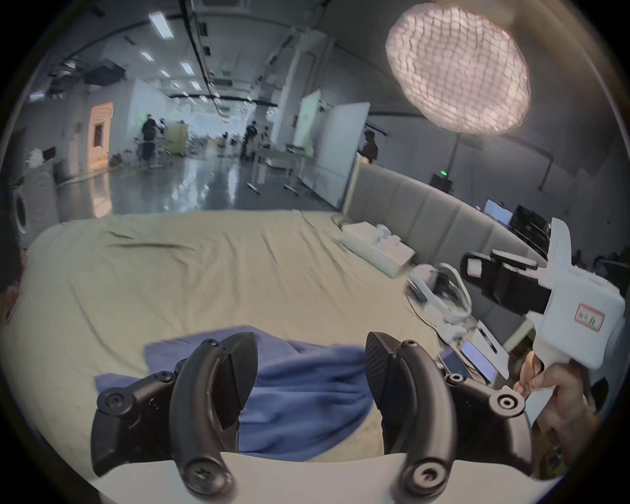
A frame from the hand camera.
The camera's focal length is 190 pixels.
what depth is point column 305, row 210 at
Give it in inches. 106.5
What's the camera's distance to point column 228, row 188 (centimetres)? 293.1
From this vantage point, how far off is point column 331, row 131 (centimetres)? 296.4
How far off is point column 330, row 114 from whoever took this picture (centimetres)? 296.0
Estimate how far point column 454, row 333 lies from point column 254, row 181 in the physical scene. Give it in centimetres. 359.2
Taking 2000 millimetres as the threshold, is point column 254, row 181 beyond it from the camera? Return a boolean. true
